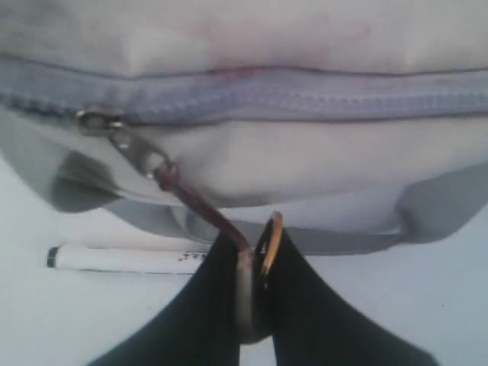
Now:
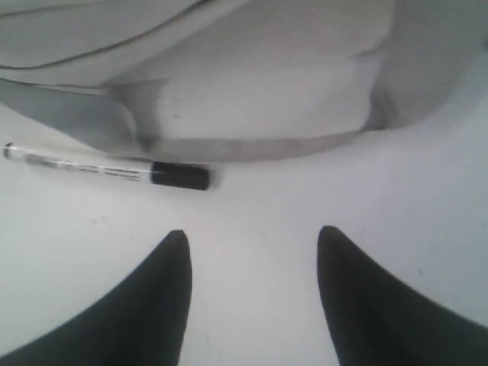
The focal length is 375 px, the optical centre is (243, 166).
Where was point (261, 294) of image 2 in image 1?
hidden
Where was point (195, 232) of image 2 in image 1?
hidden
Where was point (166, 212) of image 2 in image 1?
hidden
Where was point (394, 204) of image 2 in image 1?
[427, 253]
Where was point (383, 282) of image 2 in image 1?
on the gripper
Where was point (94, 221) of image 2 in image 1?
[147, 299]
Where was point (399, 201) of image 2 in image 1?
[431, 251]
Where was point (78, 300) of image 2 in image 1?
out of view
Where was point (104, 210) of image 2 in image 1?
[158, 288]
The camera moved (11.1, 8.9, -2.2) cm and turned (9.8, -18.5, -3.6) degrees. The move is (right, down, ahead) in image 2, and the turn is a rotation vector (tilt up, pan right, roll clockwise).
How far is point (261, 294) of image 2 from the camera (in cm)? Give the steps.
Match in image 1: hidden, so can't triangulate
Estimated depth ≈ 23.6 cm
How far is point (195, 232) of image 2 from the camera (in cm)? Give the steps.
Match in image 1: hidden, so can't triangulate
Estimated depth ≈ 24.4 cm
